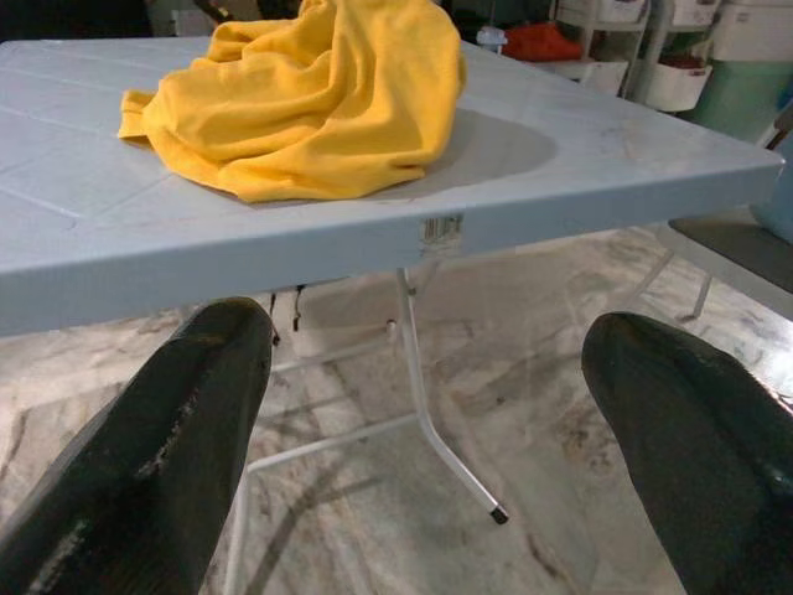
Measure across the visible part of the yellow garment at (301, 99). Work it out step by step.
Physical size ≈ 26.8 cm
Edges: (122, 105), (457, 95)
Size in the image = sqrt((457 - 122)^2 + (105 - 95)^2) = 335 px
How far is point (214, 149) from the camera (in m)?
0.350
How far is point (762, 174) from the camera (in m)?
0.477
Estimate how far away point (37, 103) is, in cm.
55.9
